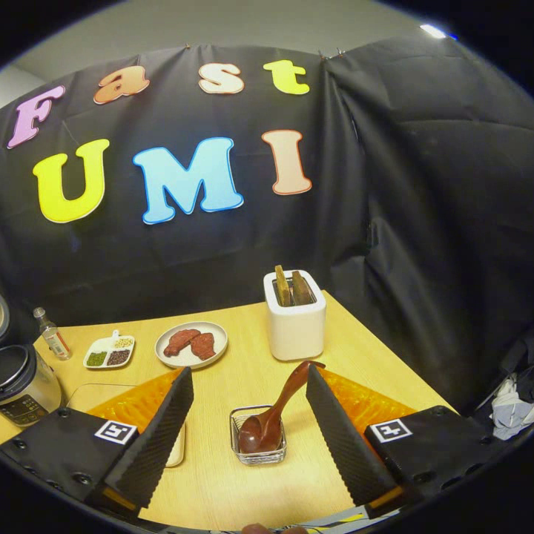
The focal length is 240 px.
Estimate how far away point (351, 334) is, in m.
0.579
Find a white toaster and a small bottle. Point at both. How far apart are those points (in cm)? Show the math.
White toaster: at (295, 320), depth ≈ 47.5 cm
Small bottle: at (53, 335), depth ≈ 50.7 cm
Difference across the image ≈ 68.1 cm
Depth difference = 50.7 − 47.5 = 3.2 cm
Total distance = √(difference across the image² + depth difference²) = √(68.1² + 3.2²) = 68.2 cm
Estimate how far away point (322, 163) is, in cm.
87.7
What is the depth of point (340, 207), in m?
0.913
